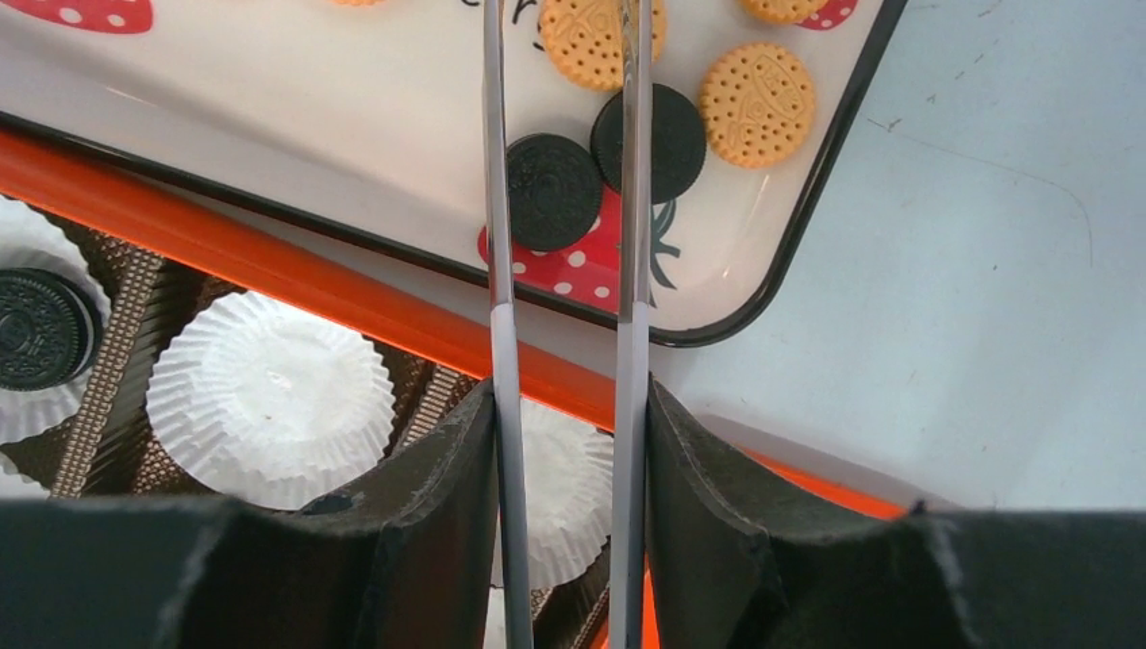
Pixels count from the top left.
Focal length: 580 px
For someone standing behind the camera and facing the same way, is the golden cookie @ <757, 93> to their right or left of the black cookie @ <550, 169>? Right
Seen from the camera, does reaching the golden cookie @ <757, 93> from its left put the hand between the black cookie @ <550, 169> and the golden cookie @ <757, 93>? Yes
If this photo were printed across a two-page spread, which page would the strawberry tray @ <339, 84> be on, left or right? Left
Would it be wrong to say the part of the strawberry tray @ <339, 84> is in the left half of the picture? No
